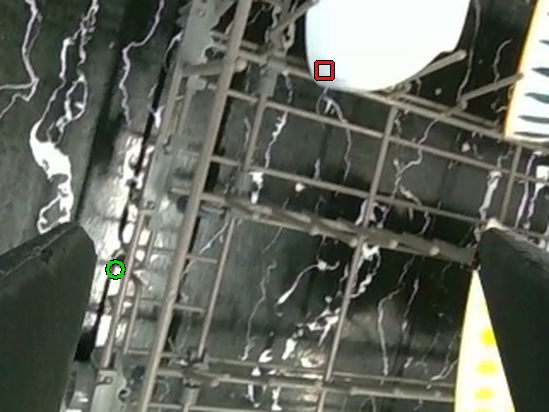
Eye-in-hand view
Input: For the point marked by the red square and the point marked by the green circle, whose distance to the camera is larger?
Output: the point marked by the green circle
